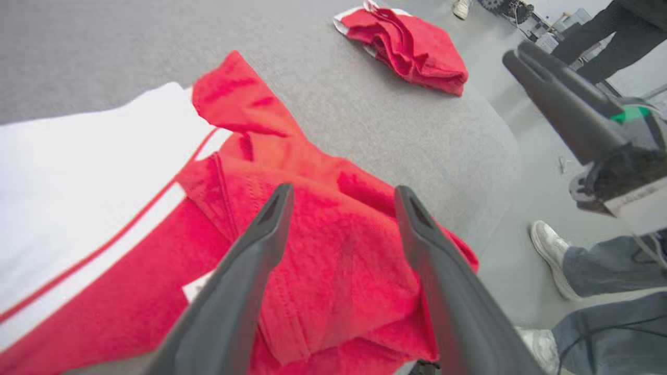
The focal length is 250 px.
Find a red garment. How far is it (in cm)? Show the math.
Location: (413, 46)
Edge pixels: (346, 15), (468, 76)
Size in the image = √((468 - 346)² + (76 - 15)²) = 136 px
True size ≈ 18.1 cm
Distance = focal length × true size / size in the image = 250 × 18.1 / 136 = 33.3 cm
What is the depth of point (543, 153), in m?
1.258
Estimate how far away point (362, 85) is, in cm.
30.1
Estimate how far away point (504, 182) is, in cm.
36.4
